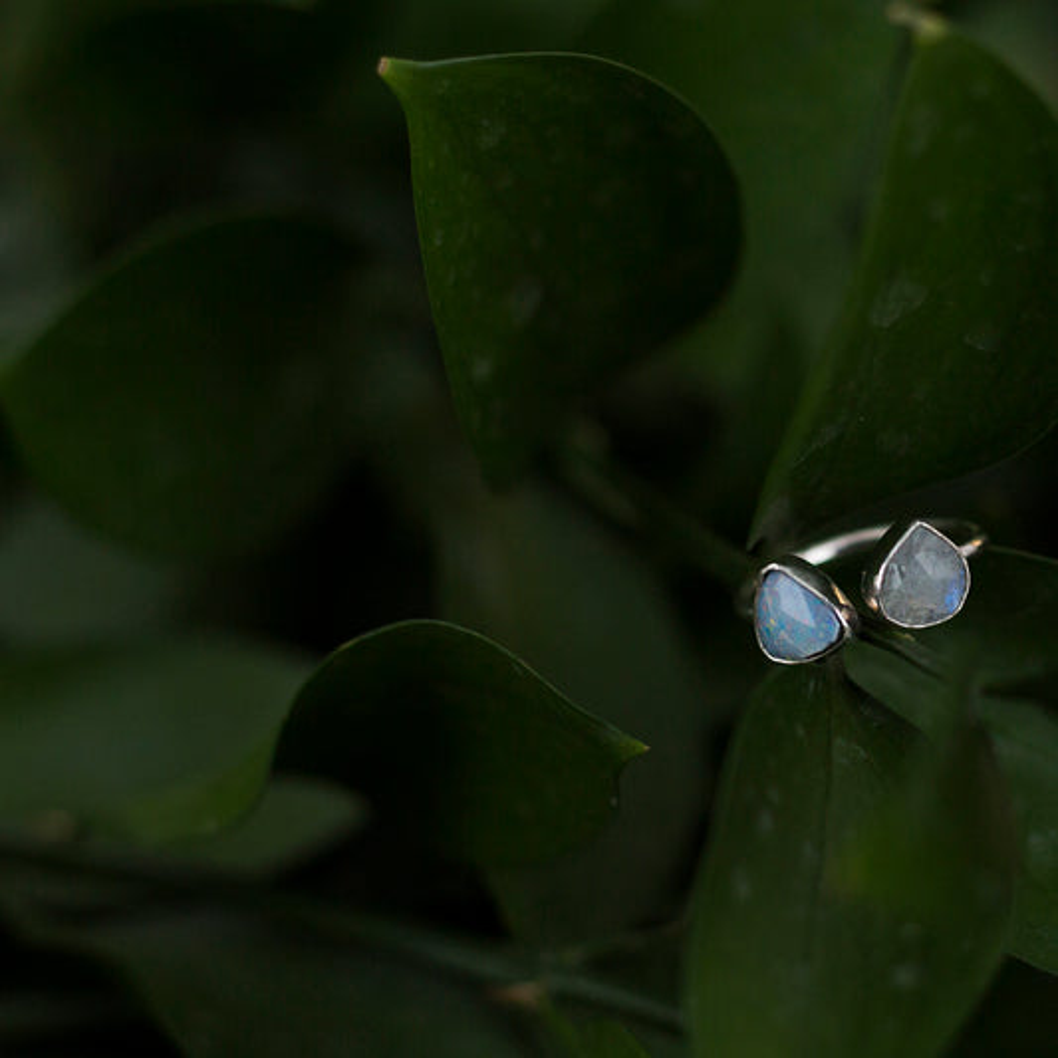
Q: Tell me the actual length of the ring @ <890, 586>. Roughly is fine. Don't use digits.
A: two centimetres
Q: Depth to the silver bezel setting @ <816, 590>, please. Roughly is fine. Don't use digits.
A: eighteen centimetres
